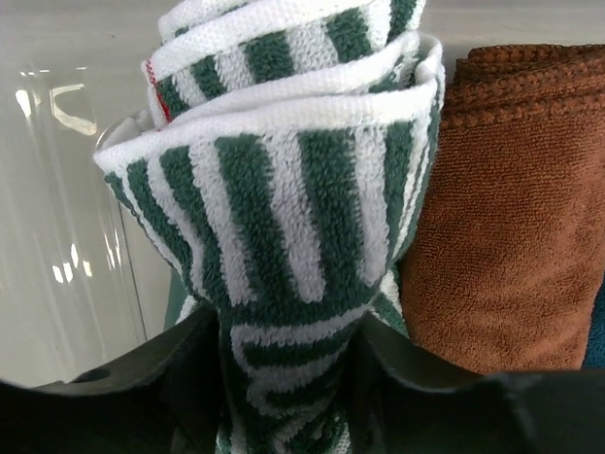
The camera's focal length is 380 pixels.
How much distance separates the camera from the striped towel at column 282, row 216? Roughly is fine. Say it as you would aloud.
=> Eight centimetres
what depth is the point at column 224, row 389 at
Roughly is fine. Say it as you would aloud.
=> Ten centimetres
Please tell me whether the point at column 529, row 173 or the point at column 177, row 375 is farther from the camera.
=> The point at column 529, row 173
